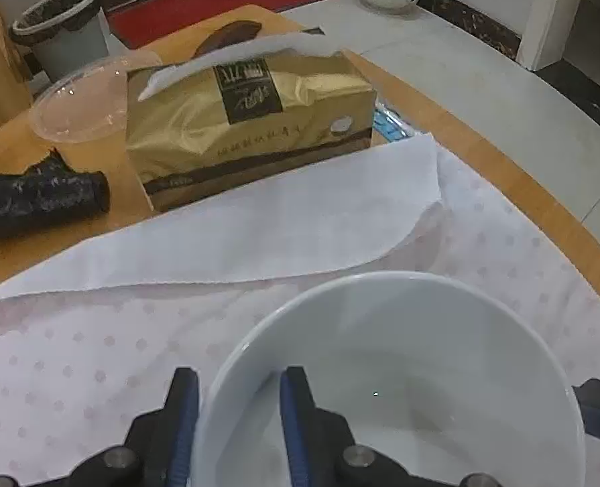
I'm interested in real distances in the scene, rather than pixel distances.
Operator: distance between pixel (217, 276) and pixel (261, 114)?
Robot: 9.9 cm.
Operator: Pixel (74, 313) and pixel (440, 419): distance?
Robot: 21.7 cm.
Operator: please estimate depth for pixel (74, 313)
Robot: 22.8 cm.
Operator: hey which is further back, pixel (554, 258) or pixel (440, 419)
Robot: Pixel (554, 258).
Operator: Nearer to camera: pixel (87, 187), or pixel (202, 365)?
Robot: Pixel (202, 365).
